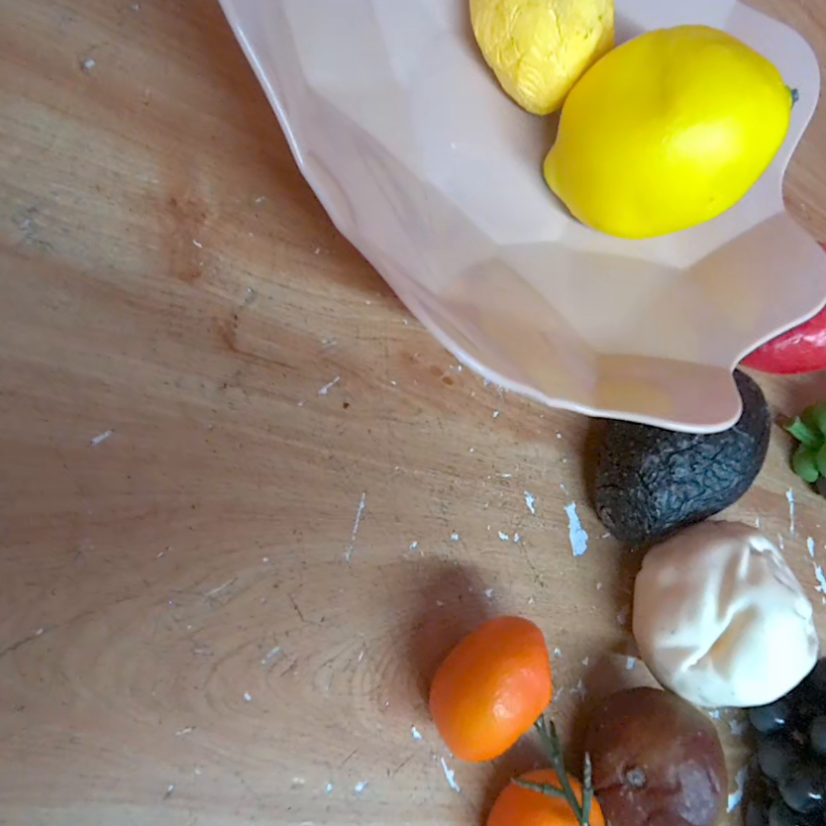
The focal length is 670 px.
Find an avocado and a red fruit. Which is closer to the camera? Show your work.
Avocado: at (667, 476), depth: about 24.5 cm
Red fruit: at (798, 357), depth: about 32.5 cm
Depths: 24.5 < 32.5
Closer: avocado
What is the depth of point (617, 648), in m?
0.274
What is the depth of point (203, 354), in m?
0.194
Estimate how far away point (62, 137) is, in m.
0.180
